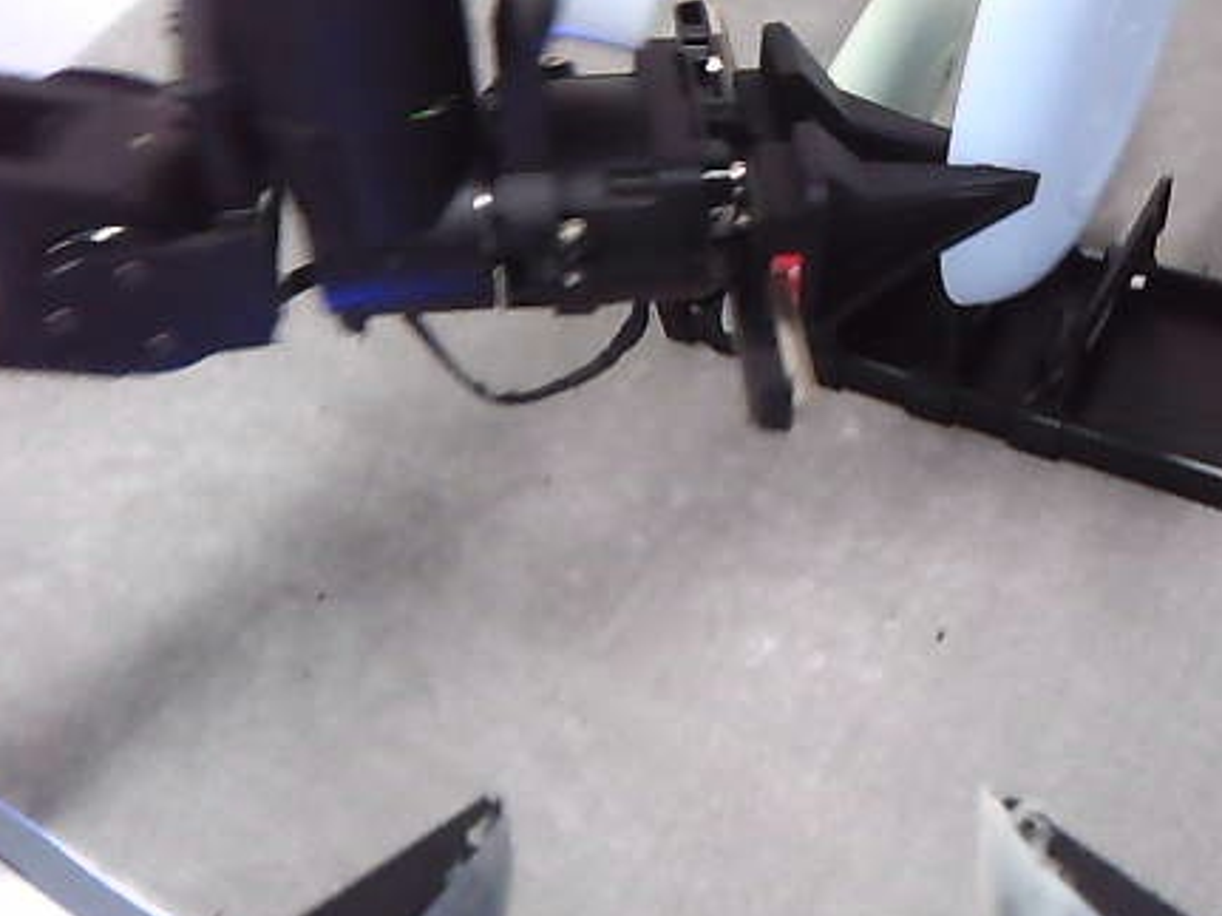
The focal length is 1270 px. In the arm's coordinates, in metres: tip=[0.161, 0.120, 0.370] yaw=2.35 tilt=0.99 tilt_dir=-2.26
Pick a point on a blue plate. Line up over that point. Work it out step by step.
Blue plate: pixel (1073, 77)
Spot straight below the gripper: below the image
Error right in the image ≈ 0.071 m
Error up in the image ≈ 0.278 m
Image right, in the arm's axes = (cos(yaw), sin(yaw)) = (cos(2.35), sin(2.35)) = (-0.703, 0.711)
Image up, in the arm's axes = (-sin(yaw), cos(yaw)) = (-0.711, -0.703)
Move = error right × image right + error up × image up = 0.071 × (-0.703, 0.711) + 0.278 × (-0.711, -0.703) = (-0.248, -0.145) m
Goal = tip + move = (0.161, 0.120) + (-0.248, -0.145) = (-0.087, -0.025) m
Length of the move = √((-0.248)² + (-0.145)²) = 0.287 m
Lined up already (within 0.02 m)? 0.287 ≥ 0.02, so no
